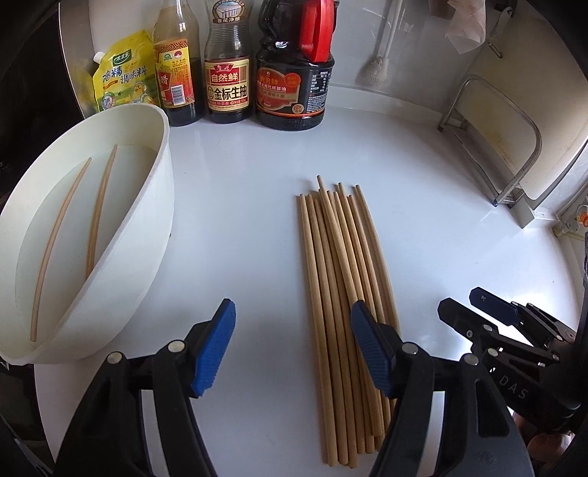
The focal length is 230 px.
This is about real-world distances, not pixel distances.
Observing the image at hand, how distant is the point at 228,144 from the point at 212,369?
0.255 m

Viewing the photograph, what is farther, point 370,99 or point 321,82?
point 370,99

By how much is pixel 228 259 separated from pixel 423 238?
19.6cm

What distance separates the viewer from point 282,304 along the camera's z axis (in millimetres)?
166

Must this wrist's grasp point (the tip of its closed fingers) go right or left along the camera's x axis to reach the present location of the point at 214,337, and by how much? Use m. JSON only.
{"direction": "left", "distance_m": 0.034}

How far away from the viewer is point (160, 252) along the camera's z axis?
15.2 centimetres

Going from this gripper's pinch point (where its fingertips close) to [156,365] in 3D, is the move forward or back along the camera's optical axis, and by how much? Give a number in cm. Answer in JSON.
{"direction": "back", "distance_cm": 7.0}

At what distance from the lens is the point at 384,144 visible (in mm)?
292

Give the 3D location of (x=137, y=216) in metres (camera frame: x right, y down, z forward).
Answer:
(-0.086, -0.016, 0.103)

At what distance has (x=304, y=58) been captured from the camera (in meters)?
0.192

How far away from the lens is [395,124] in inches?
13.27

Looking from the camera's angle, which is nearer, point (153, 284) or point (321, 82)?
point (153, 284)

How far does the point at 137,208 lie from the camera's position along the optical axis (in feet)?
0.326

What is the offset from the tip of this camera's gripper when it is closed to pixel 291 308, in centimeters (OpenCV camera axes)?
(-0.1, 1.2, 3.5)

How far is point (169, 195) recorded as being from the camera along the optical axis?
15.8cm

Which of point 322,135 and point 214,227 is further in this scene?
point 322,135

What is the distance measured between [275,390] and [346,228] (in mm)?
148

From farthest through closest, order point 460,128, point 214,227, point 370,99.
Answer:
point 460,128, point 370,99, point 214,227

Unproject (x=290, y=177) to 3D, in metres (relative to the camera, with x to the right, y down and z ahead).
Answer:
(-0.003, -0.073, 0.232)

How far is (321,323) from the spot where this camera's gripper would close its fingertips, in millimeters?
40

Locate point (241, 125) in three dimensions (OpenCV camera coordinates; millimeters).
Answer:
(-74, -171, 280)

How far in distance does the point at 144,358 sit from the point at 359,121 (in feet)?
1.295

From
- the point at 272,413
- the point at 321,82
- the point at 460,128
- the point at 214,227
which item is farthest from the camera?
the point at 460,128

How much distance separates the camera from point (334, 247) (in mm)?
190

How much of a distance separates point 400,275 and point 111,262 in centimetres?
21.7

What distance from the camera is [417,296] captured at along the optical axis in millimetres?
179

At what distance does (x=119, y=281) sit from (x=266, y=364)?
0.111 metres
